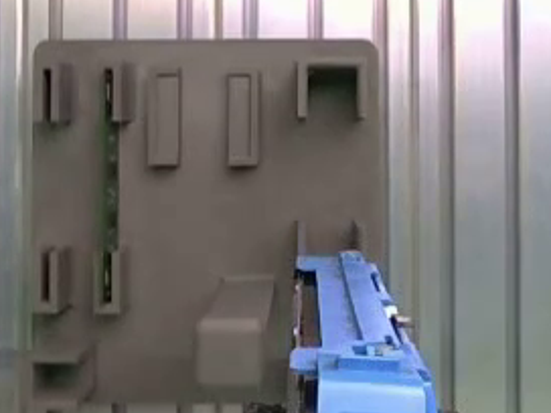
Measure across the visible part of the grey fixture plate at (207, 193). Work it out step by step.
True span ≈ 21.3 cm
Opposite edges: (27, 226), (383, 226)
Span in pixels = 383 - 27 = 356 px
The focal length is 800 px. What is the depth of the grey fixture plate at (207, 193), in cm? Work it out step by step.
Depth = focal length × true span / span in pixels = 800 × 21.3 / 356 = 47.9 cm
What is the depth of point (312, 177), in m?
0.476
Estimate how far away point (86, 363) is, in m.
0.460
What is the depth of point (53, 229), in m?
0.478
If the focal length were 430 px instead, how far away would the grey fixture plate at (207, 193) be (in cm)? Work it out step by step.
Depth = focal length × true span / span in pixels = 430 × 21.3 / 356 = 25.7 cm
